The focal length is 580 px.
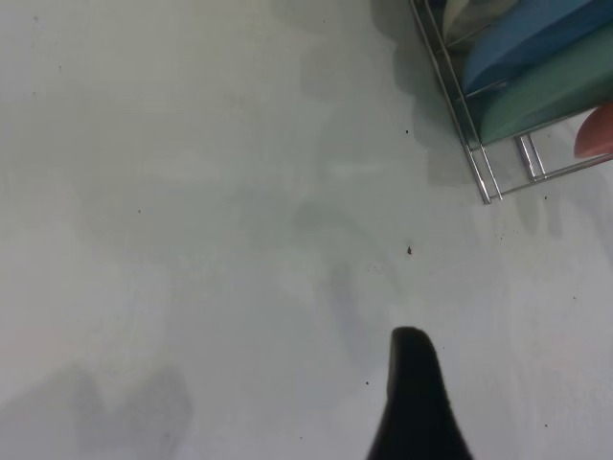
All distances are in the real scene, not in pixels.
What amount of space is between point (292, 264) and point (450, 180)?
14.7 cm

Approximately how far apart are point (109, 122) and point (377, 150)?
15.9cm

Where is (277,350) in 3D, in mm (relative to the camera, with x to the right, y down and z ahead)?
(-17, 54, 279)

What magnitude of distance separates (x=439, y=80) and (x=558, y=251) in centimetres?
16.9

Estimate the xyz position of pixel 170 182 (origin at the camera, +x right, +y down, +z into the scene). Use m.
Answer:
(-0.062, -0.024, 0.258)

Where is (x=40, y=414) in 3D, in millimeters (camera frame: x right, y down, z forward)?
(-97, 63, 211)

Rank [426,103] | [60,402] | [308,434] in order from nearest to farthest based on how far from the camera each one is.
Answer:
[60,402] → [308,434] → [426,103]

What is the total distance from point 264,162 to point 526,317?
0.763 feet

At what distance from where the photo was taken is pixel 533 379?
40.8 centimetres

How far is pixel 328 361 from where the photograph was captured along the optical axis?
0.973 feet

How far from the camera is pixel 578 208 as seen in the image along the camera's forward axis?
489 millimetres

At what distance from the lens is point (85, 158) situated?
9.31 inches

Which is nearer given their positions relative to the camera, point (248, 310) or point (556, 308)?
point (248, 310)

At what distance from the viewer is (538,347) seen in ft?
1.374

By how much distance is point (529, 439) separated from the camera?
39.4cm

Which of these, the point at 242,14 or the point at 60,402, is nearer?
the point at 60,402

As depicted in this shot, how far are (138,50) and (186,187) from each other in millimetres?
63

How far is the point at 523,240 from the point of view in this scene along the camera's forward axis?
42.9 centimetres

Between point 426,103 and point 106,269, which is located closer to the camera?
point 106,269

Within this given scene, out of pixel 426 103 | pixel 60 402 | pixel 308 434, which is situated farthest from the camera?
pixel 426 103

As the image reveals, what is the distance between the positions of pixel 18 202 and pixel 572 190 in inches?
16.57

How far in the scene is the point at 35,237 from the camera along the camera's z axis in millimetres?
220

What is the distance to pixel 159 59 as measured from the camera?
265 mm
